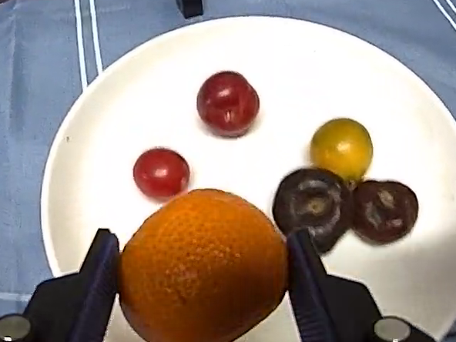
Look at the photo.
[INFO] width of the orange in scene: 0.04 m
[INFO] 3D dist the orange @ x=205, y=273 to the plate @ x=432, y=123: 0.24 m
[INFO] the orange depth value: 0.10 m
